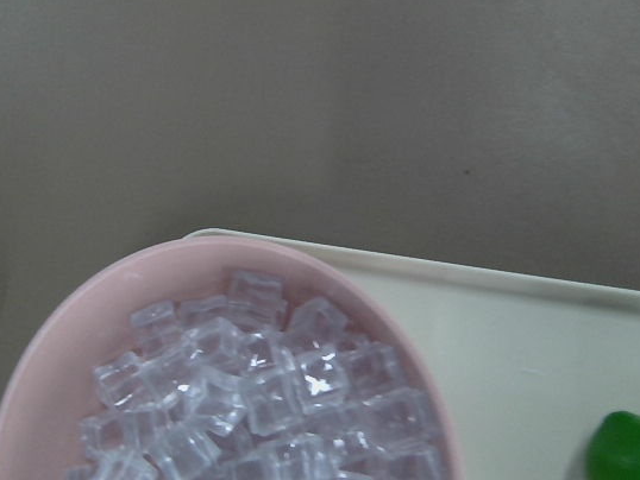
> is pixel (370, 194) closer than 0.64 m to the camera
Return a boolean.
True
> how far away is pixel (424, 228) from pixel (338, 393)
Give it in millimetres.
117 mm
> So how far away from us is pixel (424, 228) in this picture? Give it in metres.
0.318 m
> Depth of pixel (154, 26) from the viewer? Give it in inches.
15.2 in
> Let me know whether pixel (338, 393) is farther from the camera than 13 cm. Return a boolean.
True
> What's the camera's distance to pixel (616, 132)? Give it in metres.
0.307 m
